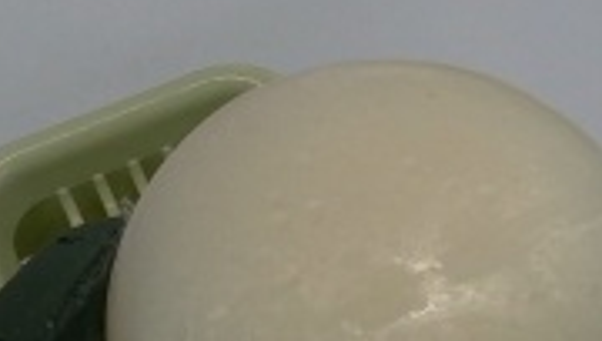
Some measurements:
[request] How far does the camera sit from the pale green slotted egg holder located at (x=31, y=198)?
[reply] about 165 mm
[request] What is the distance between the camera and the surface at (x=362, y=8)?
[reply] about 231 mm
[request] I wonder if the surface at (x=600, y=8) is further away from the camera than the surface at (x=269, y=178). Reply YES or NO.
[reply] YES
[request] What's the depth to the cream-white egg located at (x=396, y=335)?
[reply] about 67 mm
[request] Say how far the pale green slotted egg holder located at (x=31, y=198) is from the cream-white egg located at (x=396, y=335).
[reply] about 121 mm
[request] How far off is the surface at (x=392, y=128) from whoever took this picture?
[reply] about 78 mm
